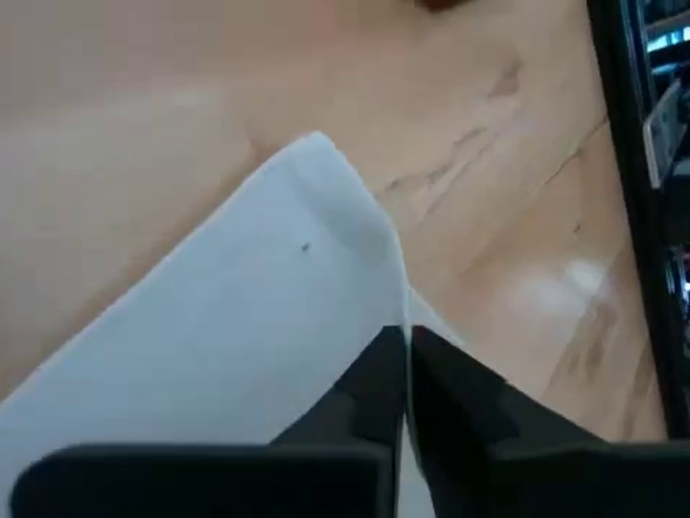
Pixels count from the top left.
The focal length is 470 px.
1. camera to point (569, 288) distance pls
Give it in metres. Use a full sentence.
Point (569, 288) lies at roughly 0.266 m from the camera.
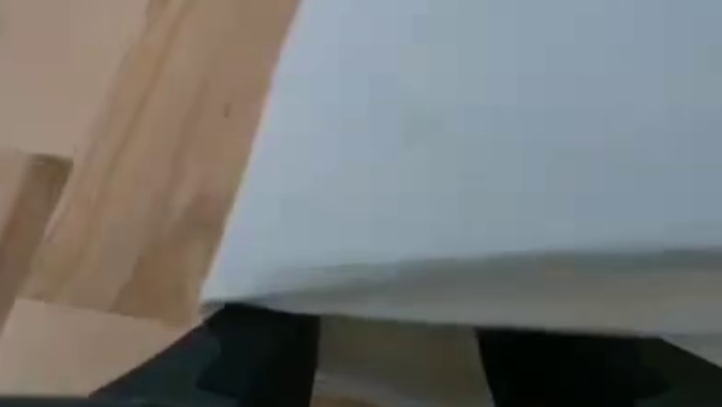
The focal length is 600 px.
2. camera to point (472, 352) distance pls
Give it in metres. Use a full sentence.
Point (472, 352) lies at roughly 0.110 m from the camera.
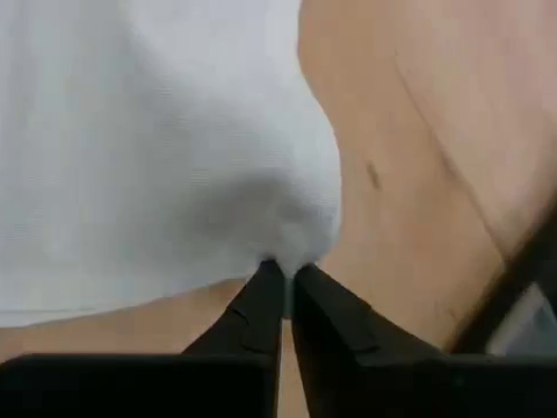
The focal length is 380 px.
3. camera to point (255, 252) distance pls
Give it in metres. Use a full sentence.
Point (255, 252) lies at roughly 0.135 m from the camera.
